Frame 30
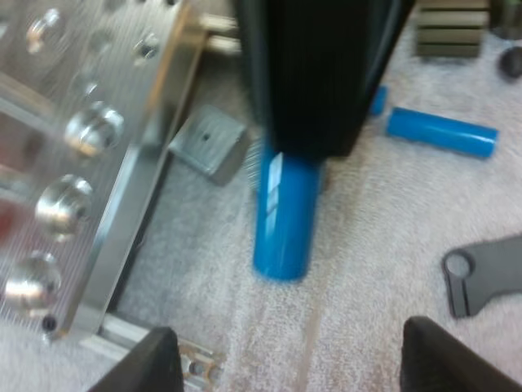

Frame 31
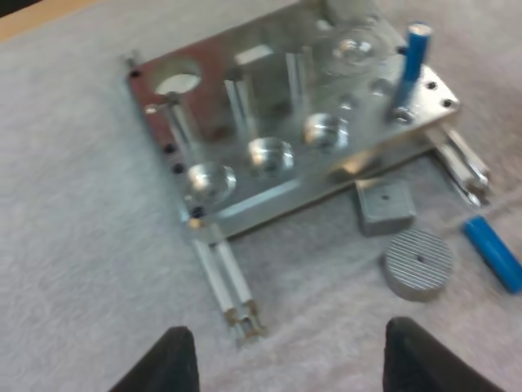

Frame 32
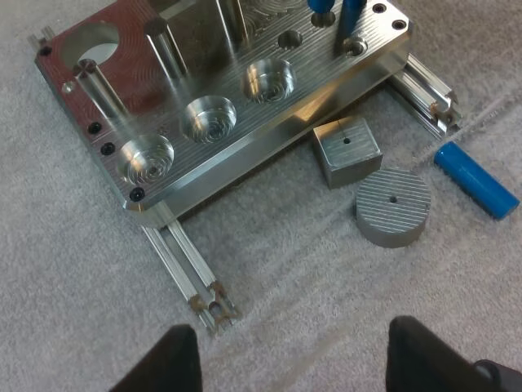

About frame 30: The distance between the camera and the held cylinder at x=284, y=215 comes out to 5 in.
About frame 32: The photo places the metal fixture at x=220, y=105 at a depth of 14 in.
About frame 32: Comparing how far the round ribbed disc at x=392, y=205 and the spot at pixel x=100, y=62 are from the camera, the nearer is the round ribbed disc at x=392, y=205.
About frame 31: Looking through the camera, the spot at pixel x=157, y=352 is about 4 in away.
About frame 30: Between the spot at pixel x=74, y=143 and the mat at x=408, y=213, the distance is 9 in.
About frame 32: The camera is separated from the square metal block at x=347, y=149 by 14 in.
